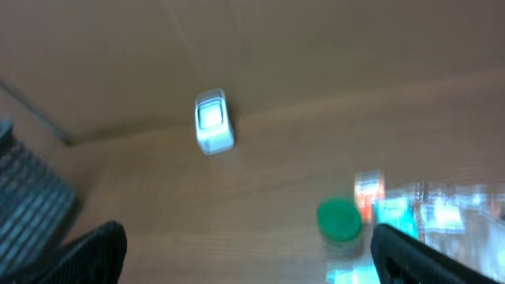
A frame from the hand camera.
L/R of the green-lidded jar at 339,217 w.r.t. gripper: right
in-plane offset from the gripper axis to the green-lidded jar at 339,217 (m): 0.13 right; 0.19 down
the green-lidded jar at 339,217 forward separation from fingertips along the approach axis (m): 0.23
